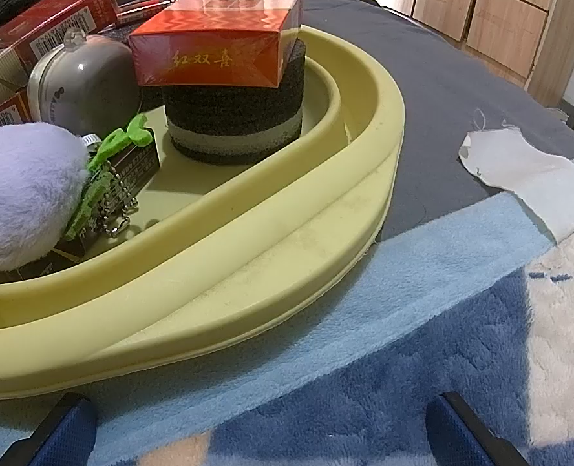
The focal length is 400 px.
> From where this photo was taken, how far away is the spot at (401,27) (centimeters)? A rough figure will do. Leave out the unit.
30
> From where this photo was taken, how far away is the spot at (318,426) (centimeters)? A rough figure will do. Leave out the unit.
11
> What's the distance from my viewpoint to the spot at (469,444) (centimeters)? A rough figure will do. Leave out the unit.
8
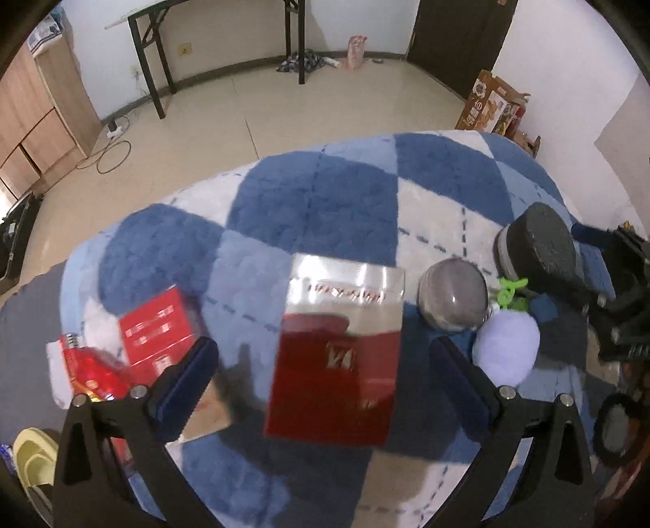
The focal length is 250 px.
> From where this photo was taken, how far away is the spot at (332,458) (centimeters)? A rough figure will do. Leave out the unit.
13
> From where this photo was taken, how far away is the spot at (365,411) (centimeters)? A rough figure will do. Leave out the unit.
10
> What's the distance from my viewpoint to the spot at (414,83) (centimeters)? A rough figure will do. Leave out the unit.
122
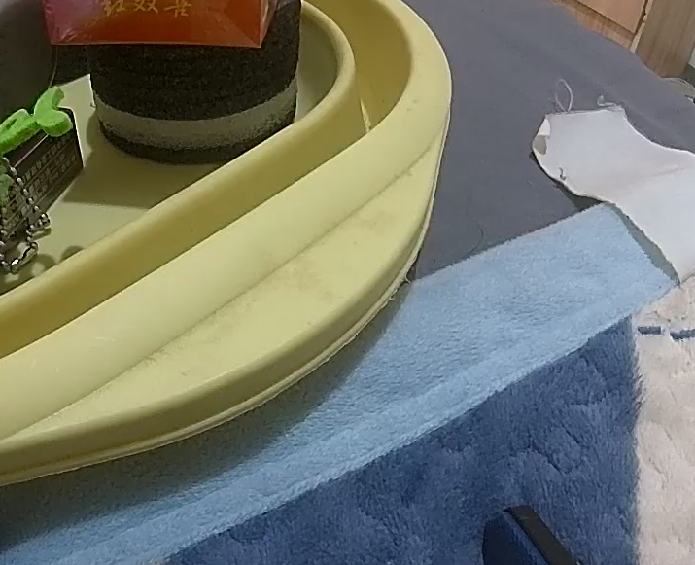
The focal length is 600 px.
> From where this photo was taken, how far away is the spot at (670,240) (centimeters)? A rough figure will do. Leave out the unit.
16
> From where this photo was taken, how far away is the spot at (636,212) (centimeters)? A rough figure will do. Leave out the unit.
16
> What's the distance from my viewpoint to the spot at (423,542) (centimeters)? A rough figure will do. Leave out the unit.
12
